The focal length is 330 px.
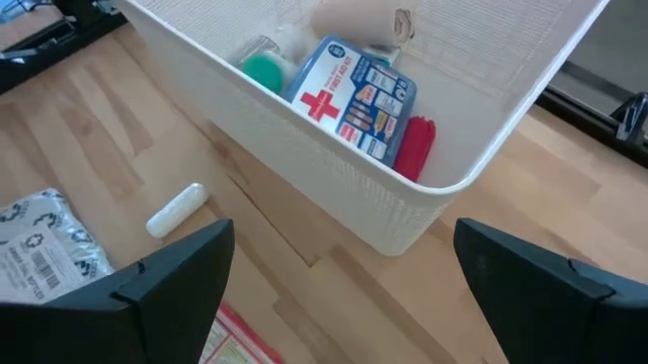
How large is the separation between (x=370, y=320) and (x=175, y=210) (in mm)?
244

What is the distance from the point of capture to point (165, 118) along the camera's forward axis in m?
0.465

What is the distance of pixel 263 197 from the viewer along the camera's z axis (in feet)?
1.302

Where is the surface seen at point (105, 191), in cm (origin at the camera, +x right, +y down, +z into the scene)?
(-27.9, 1.2, 42.1)

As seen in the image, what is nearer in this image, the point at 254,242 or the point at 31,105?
the point at 254,242

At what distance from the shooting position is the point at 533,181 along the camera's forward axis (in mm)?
388

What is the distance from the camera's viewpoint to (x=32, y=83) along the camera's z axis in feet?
1.701

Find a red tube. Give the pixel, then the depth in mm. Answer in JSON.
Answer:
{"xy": [415, 147], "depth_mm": 391}

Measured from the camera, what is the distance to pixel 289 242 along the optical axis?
371 millimetres

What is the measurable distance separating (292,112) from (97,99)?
44.9 centimetres

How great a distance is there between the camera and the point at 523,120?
0.427 m

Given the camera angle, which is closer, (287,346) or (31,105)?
(287,346)

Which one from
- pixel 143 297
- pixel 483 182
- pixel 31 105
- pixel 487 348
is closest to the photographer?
pixel 143 297

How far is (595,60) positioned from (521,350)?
6.892 feet

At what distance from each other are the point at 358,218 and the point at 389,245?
0.037 meters

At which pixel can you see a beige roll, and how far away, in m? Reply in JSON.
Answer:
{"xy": [356, 23], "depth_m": 0.482}

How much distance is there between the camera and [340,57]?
385 millimetres

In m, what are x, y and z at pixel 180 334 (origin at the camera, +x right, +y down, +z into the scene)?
(-0.032, 0.034, 0.074)

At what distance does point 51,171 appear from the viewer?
0.442 metres
